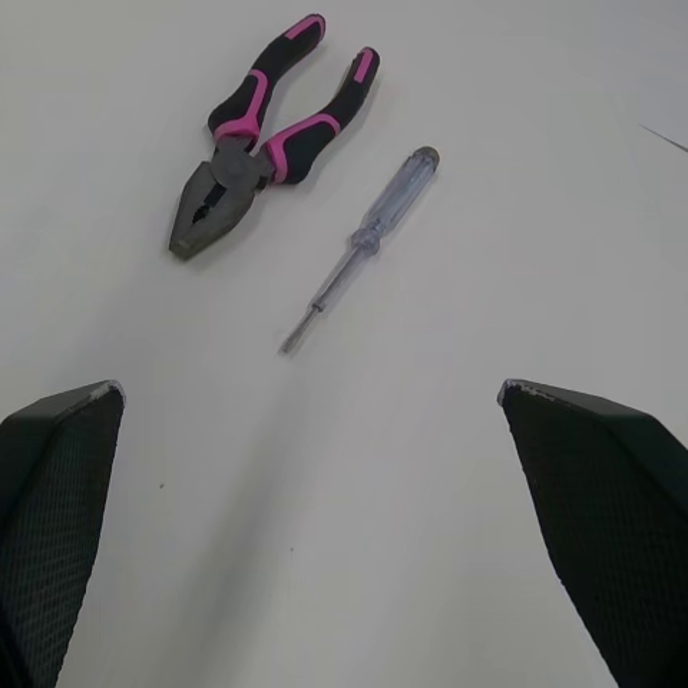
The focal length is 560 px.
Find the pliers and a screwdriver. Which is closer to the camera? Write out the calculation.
Pliers: at (218, 194), depth ≈ 22.2 cm
Screwdriver: at (419, 168), depth ≈ 26.0 cm
Depths: 22.2 < 26.0
Closer to the camera: pliers
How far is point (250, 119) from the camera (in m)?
0.238
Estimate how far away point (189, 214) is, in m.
0.217
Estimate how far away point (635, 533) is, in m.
0.067
